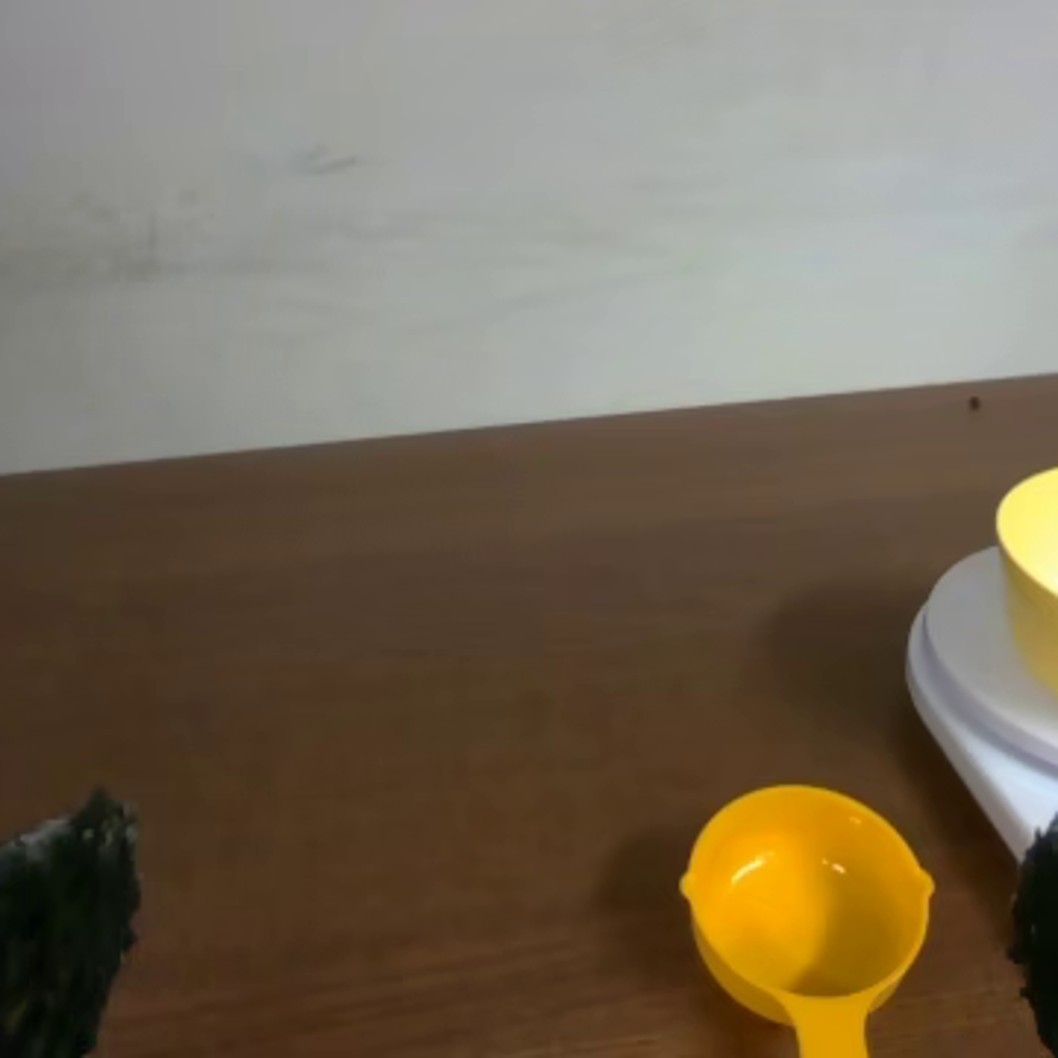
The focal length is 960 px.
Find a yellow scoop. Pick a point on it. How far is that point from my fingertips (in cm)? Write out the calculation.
Where the fingertips would meet: at (581, 868), depth ≈ 9.5 cm
Yellow scoop: at (803, 883), depth ≈ 28.0 cm
Ahead = object depth − fingertip depth = 28.0 − 9.5 = 18.5 cm
Right of the fingertips ≈ 6.4 cm
Down from the fingertips ≈ 7.0 cm
Straight-line distance = √(ahead² + right² + down²) = √(18.5² + 6.4² + 7.0²) = 20.8 cm
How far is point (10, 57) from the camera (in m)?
0.49
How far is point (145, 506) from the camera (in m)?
0.55
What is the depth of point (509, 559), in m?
0.48
